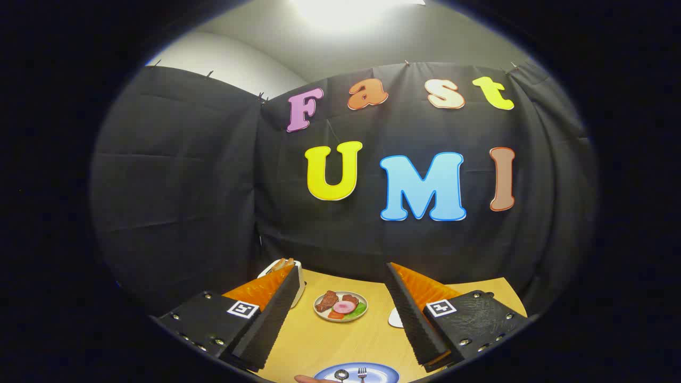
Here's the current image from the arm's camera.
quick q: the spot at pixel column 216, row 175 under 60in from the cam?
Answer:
yes
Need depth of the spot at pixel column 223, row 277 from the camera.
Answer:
approximately 28.1in
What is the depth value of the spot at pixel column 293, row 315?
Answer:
approximately 18.5in
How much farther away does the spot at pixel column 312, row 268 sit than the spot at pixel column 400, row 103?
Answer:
approximately 9.7in
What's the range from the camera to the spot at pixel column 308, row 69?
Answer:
approximately 60.6in
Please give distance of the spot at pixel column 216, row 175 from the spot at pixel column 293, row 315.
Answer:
approximately 33.2in
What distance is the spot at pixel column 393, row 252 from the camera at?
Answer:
approximately 27.1in
